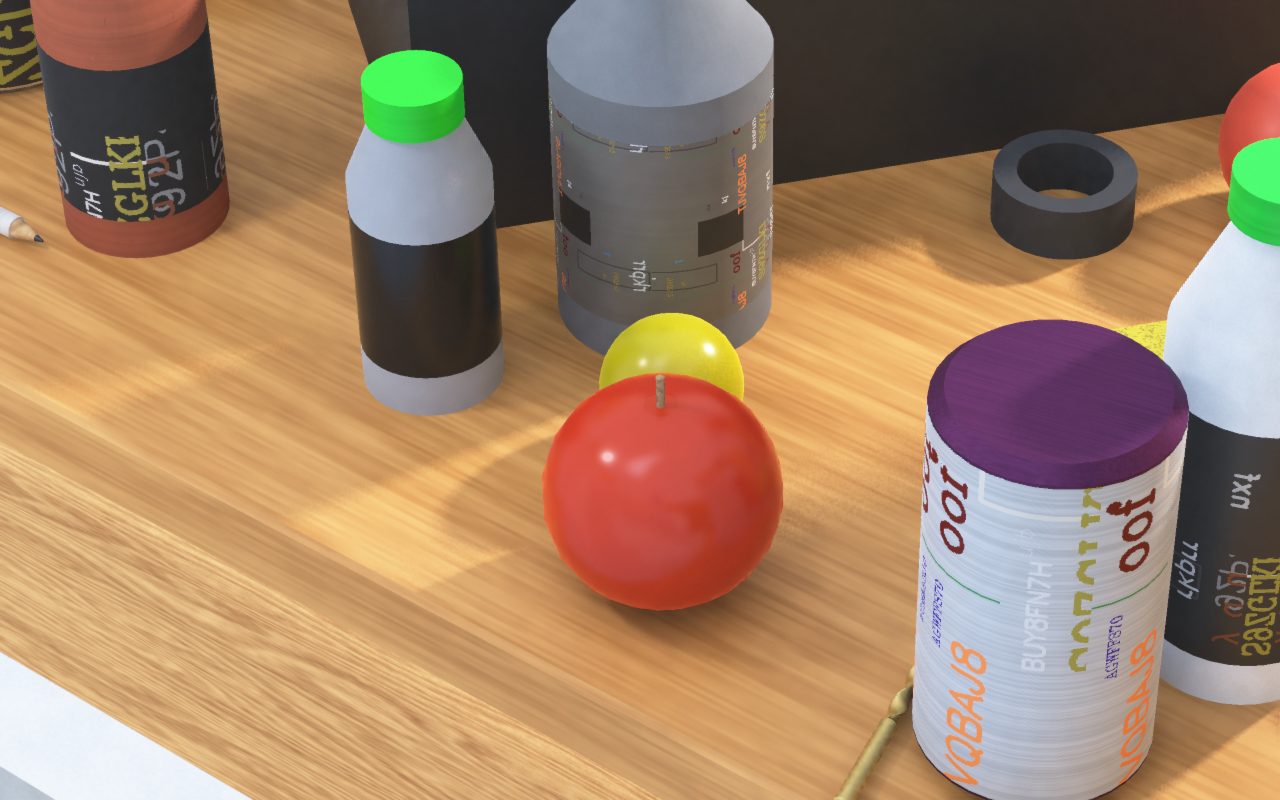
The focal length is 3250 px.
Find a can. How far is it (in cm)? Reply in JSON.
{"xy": [1045, 559], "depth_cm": 81.4}
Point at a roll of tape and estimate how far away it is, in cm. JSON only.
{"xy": [1062, 217], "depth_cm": 105.6}
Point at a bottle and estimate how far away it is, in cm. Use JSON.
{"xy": [424, 240], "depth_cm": 96.8}
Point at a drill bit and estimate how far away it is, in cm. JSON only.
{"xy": [876, 743], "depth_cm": 88.9}
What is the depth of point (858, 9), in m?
1.066
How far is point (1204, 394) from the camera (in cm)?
84.6
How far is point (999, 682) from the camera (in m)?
0.845
